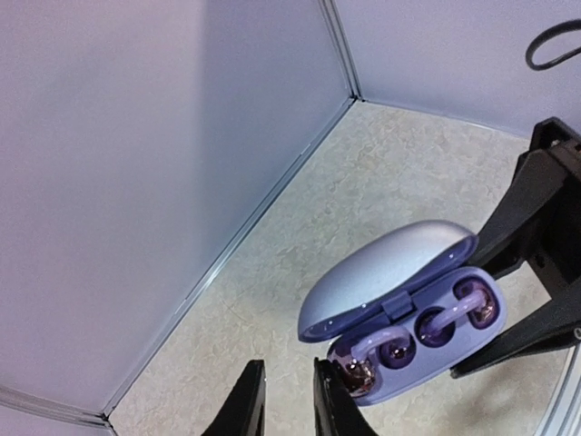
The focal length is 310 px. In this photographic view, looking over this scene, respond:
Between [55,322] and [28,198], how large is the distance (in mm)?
249

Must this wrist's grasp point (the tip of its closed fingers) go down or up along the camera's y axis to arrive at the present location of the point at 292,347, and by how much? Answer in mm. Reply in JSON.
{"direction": "down", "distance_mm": 190}

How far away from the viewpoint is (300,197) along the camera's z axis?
2.408 feet

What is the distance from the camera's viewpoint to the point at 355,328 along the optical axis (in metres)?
0.095

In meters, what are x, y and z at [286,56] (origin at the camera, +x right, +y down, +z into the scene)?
(-0.004, -0.376, 0.677)

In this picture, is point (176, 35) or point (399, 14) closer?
point (176, 35)

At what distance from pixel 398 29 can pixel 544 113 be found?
0.425 metres

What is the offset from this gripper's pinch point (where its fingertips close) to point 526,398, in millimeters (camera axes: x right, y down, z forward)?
(368, 232, 228)

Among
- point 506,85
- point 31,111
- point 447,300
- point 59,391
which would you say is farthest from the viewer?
point 506,85

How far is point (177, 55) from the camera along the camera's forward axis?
48.6 centimetres

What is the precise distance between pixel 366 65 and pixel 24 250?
0.947m

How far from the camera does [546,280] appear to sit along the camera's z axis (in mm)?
115

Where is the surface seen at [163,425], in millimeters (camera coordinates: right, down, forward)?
(-258, 439, 504)

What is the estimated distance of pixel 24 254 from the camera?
38.4 cm

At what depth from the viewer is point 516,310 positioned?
407mm

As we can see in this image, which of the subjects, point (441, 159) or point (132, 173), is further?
point (441, 159)

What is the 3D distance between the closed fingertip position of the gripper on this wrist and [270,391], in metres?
0.476

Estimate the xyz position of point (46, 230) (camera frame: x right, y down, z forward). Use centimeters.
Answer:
(-40.2, 2.7, 40.7)

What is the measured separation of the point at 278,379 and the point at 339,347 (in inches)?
18.87

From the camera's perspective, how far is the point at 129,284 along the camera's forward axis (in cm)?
56.2

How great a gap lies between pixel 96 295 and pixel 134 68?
426mm

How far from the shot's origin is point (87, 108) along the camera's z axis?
403 mm

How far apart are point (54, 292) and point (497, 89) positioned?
1048 millimetres

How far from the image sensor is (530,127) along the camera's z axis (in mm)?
596

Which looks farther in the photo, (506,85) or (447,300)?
(506,85)

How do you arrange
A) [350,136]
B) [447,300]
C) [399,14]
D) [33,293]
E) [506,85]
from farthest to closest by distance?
[350,136] > [399,14] > [506,85] > [33,293] > [447,300]

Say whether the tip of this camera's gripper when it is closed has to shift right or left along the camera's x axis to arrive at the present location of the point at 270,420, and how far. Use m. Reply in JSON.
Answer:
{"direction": "left", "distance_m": 0.032}
